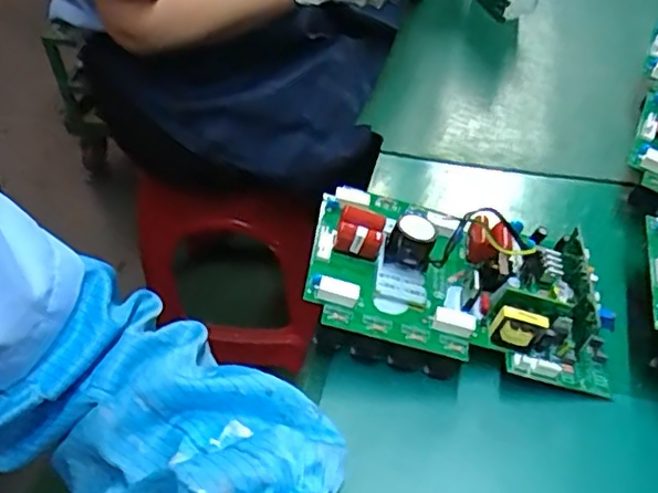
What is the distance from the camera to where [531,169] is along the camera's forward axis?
520 mm

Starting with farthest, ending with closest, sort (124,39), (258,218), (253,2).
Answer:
(258,218)
(253,2)
(124,39)

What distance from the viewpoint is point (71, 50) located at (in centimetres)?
149.3

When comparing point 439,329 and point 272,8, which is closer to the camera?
point 439,329

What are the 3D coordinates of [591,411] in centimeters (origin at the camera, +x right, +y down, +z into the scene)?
(14.4, 9.1, 37.1)

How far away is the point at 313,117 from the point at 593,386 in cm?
50.0

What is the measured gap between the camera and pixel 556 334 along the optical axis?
38.3 cm

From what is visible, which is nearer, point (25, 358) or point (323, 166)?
point (25, 358)

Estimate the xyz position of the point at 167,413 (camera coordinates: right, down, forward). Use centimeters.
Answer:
(-7.9, 8.2, 32.2)

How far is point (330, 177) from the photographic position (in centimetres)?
78.8

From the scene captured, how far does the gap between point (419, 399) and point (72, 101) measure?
1.456 m

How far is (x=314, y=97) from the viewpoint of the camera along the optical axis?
788 millimetres

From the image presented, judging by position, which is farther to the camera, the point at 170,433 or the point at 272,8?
the point at 272,8

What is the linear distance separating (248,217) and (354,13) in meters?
0.304

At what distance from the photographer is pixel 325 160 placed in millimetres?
792

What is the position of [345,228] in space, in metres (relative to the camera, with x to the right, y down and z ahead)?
(0.010, -0.011, 0.391)

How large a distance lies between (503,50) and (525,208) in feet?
0.714

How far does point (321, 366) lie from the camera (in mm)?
398

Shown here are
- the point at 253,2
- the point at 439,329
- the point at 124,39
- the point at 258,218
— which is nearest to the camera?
the point at 439,329

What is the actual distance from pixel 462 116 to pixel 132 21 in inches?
14.29

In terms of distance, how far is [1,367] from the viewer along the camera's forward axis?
1.082 ft

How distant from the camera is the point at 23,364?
13.39 inches

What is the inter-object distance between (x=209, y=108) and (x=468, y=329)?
1.700ft
